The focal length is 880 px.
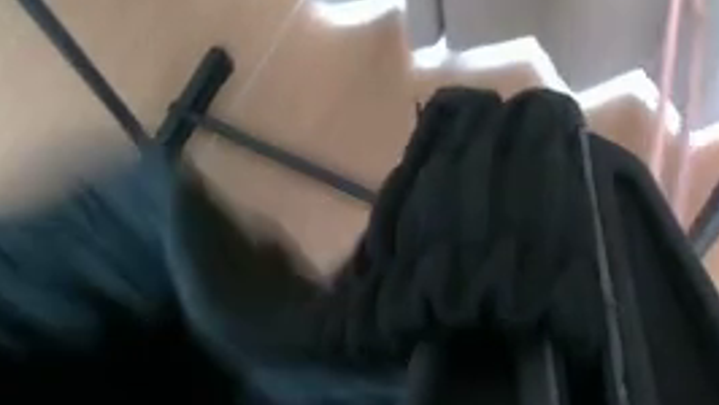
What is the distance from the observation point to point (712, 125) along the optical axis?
4.177 ft

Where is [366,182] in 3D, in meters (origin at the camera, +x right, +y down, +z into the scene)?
(0.015, -0.031, 1.358)

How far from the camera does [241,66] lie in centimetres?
146.5

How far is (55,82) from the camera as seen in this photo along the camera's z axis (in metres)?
1.50

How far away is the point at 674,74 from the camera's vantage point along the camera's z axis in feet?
4.04

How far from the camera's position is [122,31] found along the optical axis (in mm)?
1520

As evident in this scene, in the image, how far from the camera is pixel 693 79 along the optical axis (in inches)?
47.02

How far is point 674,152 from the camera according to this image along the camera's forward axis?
51.50 inches

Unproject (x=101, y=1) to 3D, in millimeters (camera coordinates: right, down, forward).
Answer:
(-422, -337, 1547)

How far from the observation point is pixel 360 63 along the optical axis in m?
1.44

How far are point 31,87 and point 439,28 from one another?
2.194 feet

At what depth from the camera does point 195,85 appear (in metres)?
1.43

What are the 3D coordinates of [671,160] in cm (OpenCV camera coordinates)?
(48.0, -6.4, 130.1)
